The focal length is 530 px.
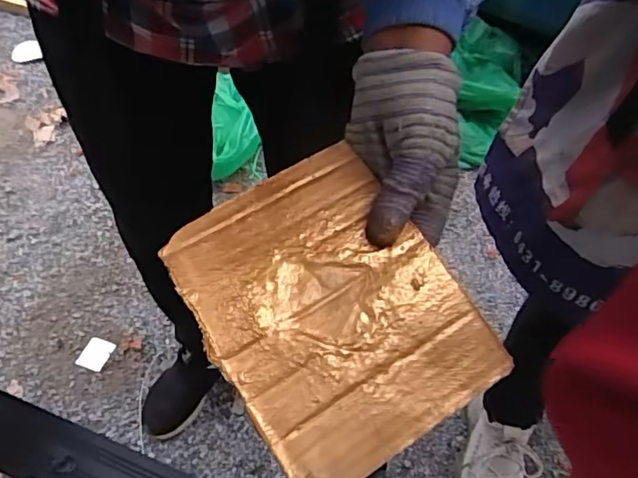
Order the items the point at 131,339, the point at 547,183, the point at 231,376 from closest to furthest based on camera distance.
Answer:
the point at 231,376, the point at 547,183, the point at 131,339

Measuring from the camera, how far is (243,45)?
43.0cm

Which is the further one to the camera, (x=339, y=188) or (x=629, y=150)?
(x=629, y=150)

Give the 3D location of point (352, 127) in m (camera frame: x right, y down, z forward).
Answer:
(0.021, -0.070, 0.339)

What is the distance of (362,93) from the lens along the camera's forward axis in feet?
1.076

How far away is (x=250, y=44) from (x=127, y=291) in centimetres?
72.9

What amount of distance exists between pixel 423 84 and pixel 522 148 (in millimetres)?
333

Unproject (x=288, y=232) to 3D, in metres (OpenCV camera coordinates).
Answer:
(-0.018, -0.004, 0.319)

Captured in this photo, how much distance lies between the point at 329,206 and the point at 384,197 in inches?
1.34

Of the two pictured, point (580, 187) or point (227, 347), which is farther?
point (580, 187)

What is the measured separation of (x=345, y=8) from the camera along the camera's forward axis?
446 mm

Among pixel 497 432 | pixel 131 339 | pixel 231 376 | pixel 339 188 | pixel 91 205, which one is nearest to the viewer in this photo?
pixel 231 376

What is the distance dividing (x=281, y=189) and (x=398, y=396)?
0.140 metres

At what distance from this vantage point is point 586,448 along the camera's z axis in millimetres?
125

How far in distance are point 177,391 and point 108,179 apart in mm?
454

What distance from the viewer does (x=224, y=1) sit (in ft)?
1.257

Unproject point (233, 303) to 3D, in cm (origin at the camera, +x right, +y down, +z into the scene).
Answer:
(-4.8, 3.6, 29.8)

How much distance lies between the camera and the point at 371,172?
1.121 feet

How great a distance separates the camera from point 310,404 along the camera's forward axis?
0.286 m

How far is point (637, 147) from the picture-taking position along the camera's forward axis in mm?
427

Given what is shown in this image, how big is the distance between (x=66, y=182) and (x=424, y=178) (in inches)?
43.16

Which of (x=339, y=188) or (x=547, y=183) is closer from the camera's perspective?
(x=339, y=188)

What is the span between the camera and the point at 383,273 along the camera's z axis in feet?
1.021
